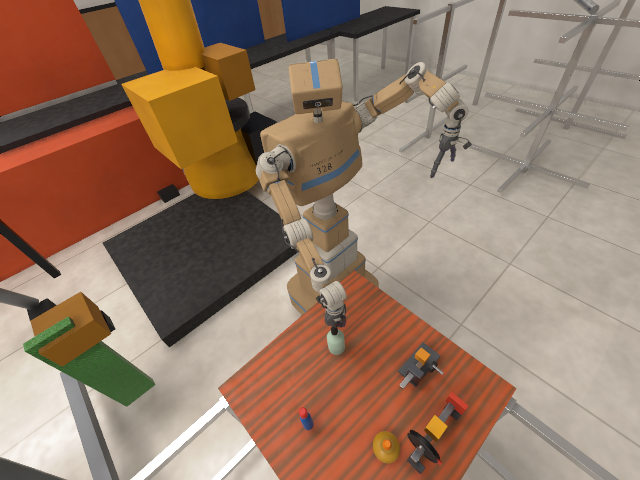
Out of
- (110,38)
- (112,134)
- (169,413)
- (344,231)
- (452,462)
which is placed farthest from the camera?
(110,38)

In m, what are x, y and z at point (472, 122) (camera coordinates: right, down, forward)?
(1.901, -1.465, 3.853)

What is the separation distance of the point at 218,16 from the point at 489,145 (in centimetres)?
340.0

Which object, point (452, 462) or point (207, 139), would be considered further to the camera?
point (207, 139)

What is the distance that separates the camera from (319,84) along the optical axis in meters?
1.069

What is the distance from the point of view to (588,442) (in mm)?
1569

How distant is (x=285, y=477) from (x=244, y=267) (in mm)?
1592

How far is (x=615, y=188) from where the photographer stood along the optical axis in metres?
2.821

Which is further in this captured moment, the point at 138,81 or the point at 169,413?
the point at 138,81

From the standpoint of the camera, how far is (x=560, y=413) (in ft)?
5.464

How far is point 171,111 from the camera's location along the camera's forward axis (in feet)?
6.965

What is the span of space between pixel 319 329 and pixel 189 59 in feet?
7.422

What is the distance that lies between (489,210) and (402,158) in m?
1.111

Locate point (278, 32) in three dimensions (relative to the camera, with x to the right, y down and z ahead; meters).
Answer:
(-0.892, -4.460, 6.643)

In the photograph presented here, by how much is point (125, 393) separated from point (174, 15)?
8.122 feet

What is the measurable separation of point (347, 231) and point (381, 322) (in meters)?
0.580

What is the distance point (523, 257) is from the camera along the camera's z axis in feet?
7.827

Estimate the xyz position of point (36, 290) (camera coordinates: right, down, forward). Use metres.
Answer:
(-2.374, 0.423, 2.588)

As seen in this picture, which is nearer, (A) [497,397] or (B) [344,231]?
(A) [497,397]

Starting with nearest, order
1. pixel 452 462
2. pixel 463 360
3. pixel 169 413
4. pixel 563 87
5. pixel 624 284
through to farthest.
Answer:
pixel 452 462
pixel 463 360
pixel 169 413
pixel 624 284
pixel 563 87

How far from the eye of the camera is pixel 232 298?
233.1 cm

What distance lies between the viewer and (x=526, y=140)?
3477mm

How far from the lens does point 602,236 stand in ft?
8.065
